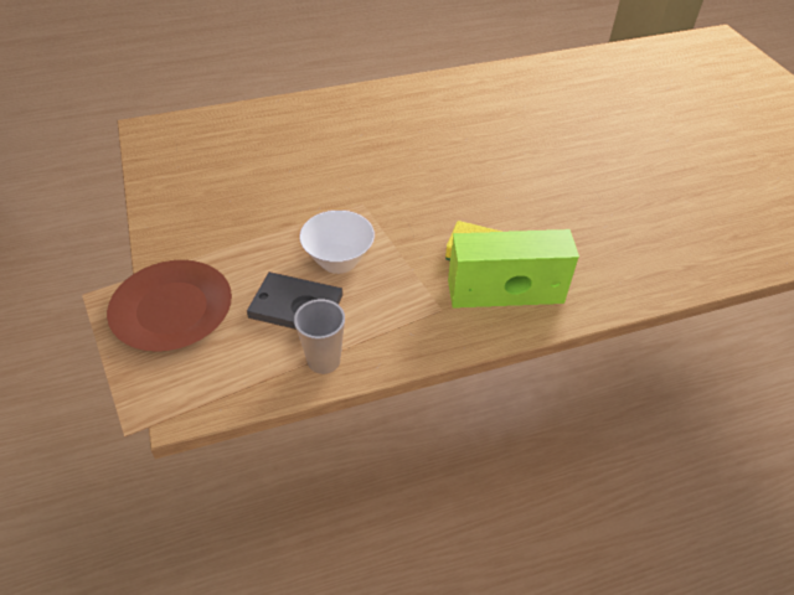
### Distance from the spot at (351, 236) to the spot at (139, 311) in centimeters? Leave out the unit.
35.9

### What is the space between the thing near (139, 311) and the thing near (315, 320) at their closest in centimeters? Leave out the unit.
14.1

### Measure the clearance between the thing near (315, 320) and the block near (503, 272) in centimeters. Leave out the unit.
18.9

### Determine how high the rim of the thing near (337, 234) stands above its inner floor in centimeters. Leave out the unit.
5.3

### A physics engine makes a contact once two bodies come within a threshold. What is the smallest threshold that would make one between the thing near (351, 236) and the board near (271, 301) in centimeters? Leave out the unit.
2.9

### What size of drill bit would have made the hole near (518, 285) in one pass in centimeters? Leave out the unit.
4.3

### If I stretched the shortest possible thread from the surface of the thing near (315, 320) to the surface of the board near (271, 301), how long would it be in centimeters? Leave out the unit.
1.9

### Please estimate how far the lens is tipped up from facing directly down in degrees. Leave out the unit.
42

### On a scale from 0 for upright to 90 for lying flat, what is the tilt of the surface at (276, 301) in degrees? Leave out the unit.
90

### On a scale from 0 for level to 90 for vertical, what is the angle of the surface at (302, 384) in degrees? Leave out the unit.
0

